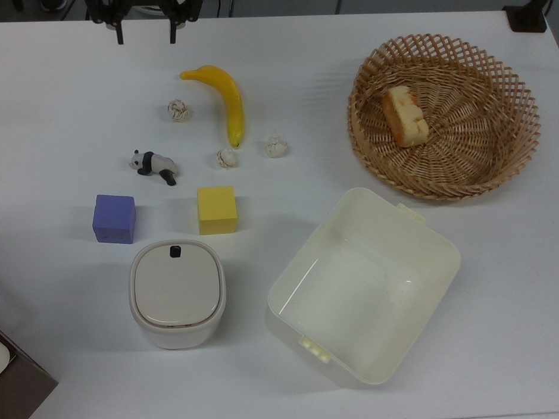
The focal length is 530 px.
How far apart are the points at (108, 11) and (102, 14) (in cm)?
1.1
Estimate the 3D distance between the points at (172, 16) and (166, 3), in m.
0.030
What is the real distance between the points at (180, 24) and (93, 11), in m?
0.108
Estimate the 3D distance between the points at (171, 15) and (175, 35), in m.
0.044
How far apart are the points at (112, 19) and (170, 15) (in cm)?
7.0
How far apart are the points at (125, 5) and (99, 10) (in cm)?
3.5
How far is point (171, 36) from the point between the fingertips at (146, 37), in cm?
3.7
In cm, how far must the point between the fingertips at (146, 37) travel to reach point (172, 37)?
3.8
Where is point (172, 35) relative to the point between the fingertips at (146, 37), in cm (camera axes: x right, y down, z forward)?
3.6, 0.3, -1.6
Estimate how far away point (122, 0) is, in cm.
60.6
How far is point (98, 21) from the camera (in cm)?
63.7
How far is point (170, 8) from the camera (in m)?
0.622
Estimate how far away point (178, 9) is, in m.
0.651
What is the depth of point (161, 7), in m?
0.619
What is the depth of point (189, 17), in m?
0.646
